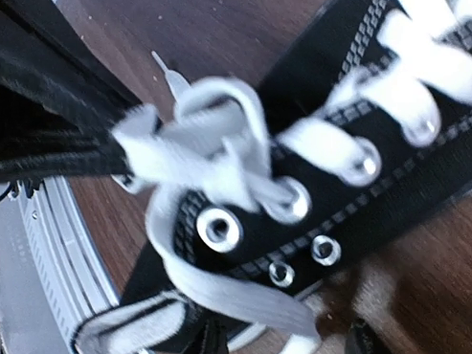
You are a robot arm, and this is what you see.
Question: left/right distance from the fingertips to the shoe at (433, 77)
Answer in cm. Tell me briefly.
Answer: The left/right gap between the gripper fingers and the shoe at (433, 77) measures 3.0 cm right.

